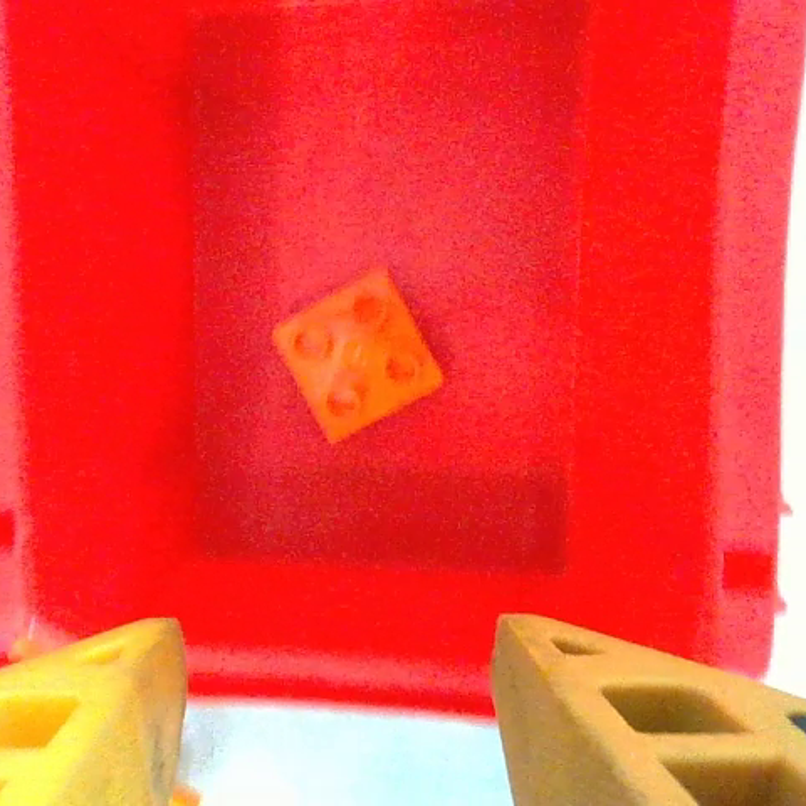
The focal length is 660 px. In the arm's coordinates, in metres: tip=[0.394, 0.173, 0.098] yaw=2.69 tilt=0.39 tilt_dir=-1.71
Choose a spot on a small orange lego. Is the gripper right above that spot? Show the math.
Small orange lego: at (356, 355)
Where the gripper would land: (374, 511)
Offset right in the image ≈ -0.004 m
Offset up in the image ≈ 0.042 m
Image right, in the arm's axes = (cos(yaw), sin(yaw)) = (cos(2.69), sin(2.69)) = (-0.900, 0.436)
Image up, in the arm's axes = (-sin(yaw), cos(yaw)) = (-0.436, -0.900)
Move = offset right · image right + offset up · image up = -0.004 · (-0.900, 0.436) + 0.042 · (-0.436, -0.900) = (-0.015, -0.040) m
Target = tip + move = (0.394, 0.173) + (-0.015, -0.040) = (0.379, 0.133) m
Distance to move = √((-0.015)² + (-0.040)²) = 0.043 m
Lined up (within 0.02 m)? 0.043 ≥ 0.02, so no
